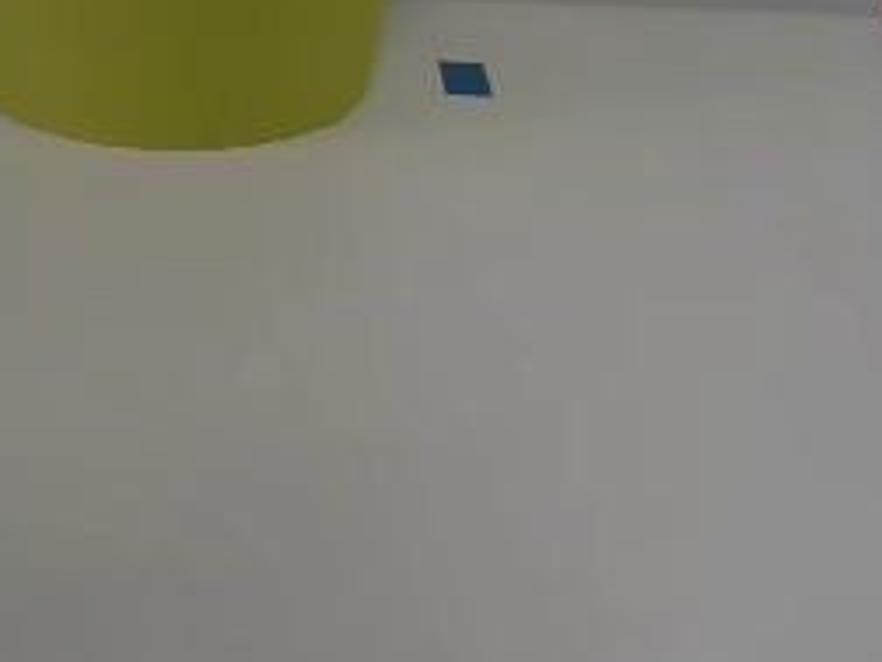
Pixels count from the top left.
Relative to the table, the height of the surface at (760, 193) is 0.0 cm.
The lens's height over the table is 19.7 cm.
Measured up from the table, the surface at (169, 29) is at 4.4 cm.
